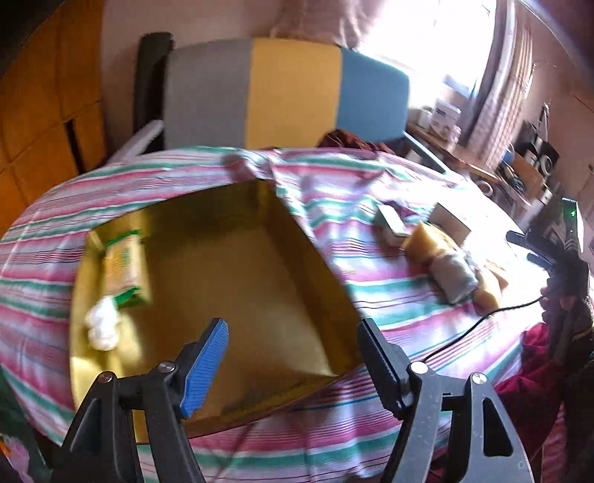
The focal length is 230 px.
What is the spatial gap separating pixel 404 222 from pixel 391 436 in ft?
1.154

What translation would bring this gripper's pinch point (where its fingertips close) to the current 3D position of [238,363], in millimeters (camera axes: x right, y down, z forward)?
(-51, 67, 71)

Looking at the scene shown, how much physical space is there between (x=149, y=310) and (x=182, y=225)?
0.139 metres

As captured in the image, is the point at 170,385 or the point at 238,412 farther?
the point at 238,412

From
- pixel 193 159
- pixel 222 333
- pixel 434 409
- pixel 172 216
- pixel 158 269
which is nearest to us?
pixel 434 409

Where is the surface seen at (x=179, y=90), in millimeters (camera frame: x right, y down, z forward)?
(-465, -695, 663)

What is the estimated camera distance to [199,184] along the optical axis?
38.1 centimetres

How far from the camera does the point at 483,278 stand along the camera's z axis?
0.275 m

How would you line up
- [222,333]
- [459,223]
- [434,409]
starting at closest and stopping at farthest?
1. [434,409]
2. [222,333]
3. [459,223]

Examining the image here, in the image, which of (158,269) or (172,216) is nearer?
(158,269)

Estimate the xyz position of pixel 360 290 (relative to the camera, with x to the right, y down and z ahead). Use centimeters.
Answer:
(8.2, 3.7, 26.3)

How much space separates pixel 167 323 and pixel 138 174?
14.30 inches

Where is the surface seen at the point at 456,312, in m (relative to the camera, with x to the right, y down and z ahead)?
(0.242, 0.078, 0.267)

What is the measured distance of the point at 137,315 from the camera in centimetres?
21.4

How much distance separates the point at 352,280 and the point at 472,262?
0.256 m

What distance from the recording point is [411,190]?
1.584 feet

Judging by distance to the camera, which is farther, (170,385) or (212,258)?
(212,258)

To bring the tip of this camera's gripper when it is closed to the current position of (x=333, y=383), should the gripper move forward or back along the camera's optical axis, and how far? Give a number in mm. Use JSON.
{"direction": "forward", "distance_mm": 57}

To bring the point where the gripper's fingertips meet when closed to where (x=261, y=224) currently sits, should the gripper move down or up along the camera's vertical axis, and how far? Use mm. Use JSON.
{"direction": "up", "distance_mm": 85}

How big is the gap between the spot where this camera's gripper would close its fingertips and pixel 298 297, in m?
0.126

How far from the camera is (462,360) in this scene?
0.216m

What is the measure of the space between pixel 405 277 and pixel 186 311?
287mm

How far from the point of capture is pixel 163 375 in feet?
0.212

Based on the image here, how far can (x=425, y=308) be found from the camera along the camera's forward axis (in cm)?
26.5

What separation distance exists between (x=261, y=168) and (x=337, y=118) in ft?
2.146

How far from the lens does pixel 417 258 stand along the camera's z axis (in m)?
0.314

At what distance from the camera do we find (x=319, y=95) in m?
0.763
